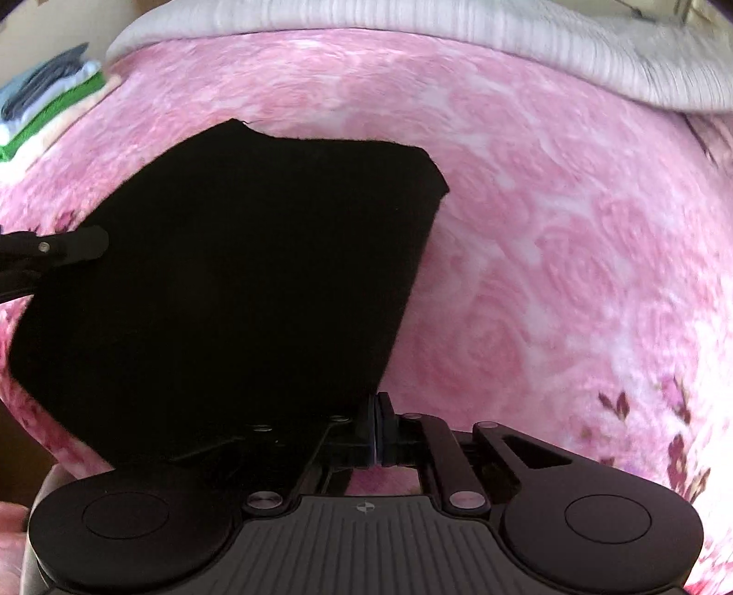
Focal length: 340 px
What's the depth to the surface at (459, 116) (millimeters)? Approximately 378 mm
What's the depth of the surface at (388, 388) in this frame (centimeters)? Approximately 19.3 cm
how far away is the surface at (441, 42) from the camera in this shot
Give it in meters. Approximately 0.520 m
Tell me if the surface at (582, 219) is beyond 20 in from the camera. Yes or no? No
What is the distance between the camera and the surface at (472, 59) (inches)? Approximately 19.1 in
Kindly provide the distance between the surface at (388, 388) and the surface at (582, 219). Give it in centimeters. Approximately 25.4 cm
